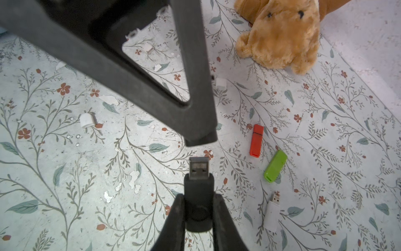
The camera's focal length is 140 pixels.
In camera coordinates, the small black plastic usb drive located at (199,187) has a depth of 4 inches.
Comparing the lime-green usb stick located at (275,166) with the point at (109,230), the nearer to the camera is the point at (109,230).
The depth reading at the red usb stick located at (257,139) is 10 inches.
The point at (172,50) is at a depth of 11 inches.
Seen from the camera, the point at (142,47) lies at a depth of 11 inches.
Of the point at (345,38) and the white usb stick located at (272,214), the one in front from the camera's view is the white usb stick located at (272,214).
